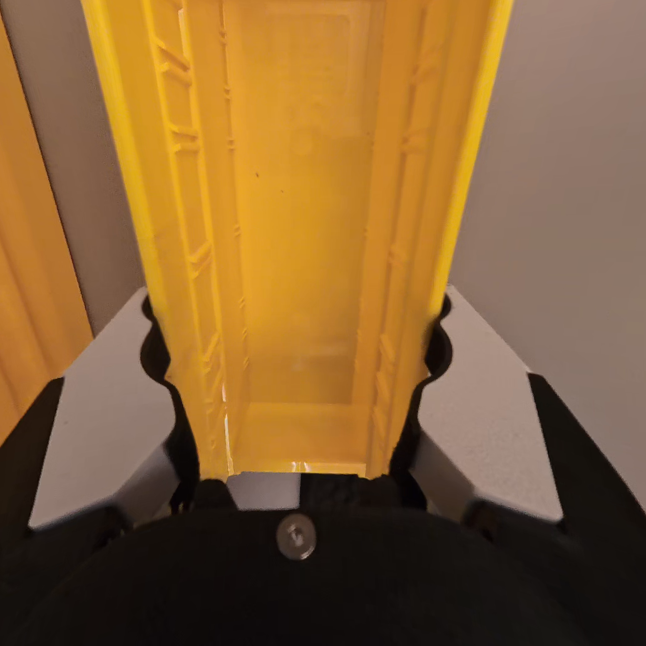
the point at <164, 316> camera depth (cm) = 10.8
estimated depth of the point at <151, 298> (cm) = 10.5
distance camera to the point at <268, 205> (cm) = 18.1
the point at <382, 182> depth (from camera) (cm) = 15.5
